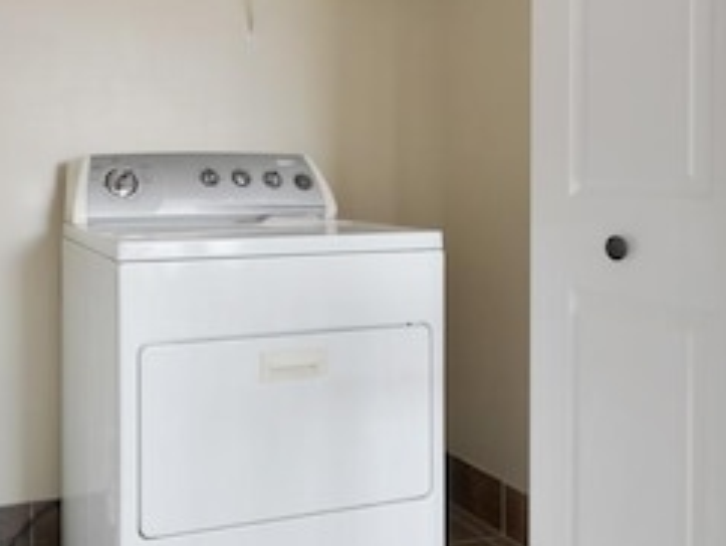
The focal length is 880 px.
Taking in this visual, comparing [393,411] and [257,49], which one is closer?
[393,411]

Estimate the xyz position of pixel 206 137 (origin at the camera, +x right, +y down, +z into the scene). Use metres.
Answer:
(-0.46, -0.39, 2.50)

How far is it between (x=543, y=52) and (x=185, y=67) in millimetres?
1070

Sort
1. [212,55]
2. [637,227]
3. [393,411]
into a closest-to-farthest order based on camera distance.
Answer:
1. [637,227]
2. [393,411]
3. [212,55]

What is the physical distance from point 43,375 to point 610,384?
1.43 metres

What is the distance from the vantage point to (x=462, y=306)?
280 cm

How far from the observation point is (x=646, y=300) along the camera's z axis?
1.65 meters

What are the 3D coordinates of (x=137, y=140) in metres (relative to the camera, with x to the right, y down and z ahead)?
(-0.64, -0.37, 2.39)

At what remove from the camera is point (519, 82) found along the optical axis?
254 centimetres

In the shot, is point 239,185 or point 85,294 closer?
point 85,294

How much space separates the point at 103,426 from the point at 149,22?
1177 millimetres

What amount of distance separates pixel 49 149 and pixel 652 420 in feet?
5.14

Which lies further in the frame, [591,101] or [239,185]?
[239,185]

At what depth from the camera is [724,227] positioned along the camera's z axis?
4.88 feet

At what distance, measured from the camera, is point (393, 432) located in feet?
6.50

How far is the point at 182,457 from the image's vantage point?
1.75 meters

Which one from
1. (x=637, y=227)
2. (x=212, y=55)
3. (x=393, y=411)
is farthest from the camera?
(x=212, y=55)

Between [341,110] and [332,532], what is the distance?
1.30 meters

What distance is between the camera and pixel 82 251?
195cm

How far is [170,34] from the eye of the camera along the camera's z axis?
7.91ft

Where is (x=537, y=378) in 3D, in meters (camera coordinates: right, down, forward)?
(0.34, 0.21, 1.92)

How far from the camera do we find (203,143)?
98.0 inches

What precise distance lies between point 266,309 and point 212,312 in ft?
0.38
